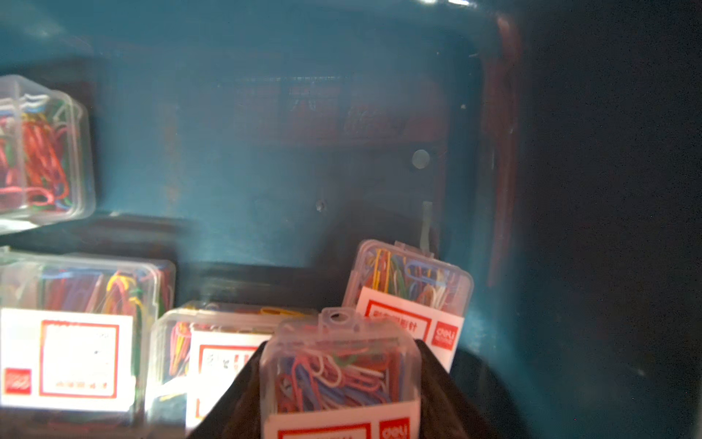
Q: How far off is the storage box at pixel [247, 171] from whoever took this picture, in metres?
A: The storage box at pixel [247, 171] sits about 0.12 m away.
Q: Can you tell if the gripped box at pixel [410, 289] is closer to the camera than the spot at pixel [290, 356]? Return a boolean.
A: False
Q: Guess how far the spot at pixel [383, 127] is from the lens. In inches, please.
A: About 5 in from the camera.
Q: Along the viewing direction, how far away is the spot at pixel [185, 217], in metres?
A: The spot at pixel [185, 217] sits about 0.12 m away.
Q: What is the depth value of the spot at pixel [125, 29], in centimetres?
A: Depth: 12 cm.
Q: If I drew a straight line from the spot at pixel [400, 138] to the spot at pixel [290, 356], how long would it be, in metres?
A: About 0.10 m.
